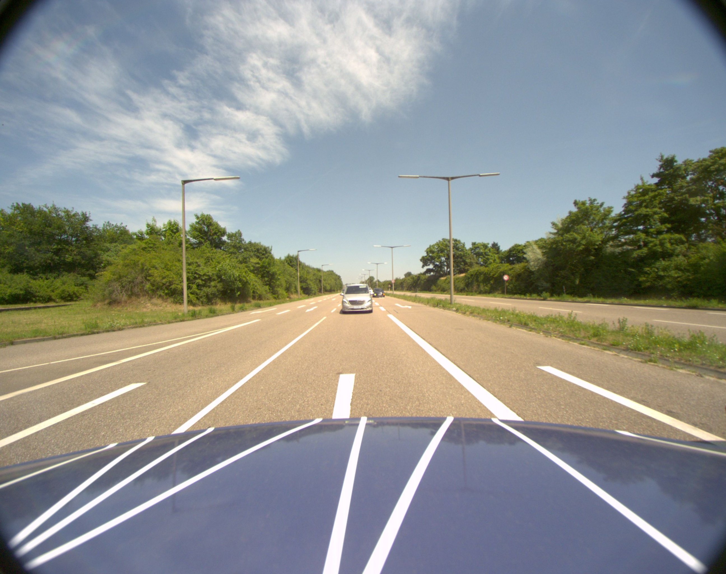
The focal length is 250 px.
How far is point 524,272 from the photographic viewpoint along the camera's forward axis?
97.1ft

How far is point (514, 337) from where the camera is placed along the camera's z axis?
7.99m

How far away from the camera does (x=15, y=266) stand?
32658 mm

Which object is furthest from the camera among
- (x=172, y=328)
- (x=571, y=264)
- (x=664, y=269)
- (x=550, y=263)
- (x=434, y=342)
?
(x=550, y=263)

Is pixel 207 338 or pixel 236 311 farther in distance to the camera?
pixel 236 311

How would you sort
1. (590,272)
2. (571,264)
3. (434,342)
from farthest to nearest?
(571,264)
(590,272)
(434,342)

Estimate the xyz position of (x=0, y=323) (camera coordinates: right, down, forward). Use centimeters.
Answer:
(-1963, 181, 1375)

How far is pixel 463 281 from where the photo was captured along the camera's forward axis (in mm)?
47373

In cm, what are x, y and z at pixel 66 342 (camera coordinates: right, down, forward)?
(-1149, 201, 982)

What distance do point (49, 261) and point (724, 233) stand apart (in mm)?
73381

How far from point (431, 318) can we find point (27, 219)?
53.0 m

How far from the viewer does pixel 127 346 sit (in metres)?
8.52

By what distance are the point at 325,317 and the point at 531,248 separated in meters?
23.6

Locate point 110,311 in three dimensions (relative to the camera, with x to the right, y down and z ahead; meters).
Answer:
(-18.56, 1.58, 18.65)

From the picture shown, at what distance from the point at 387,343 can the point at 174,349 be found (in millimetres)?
6625

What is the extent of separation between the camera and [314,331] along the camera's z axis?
10.3 m

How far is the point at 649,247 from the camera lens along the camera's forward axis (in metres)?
17.8

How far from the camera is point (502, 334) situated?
8501 millimetres

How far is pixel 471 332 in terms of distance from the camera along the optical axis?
8.99 m

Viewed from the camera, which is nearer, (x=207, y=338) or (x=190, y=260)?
(x=207, y=338)

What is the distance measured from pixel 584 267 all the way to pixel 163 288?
36033mm

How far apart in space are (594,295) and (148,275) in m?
36.9
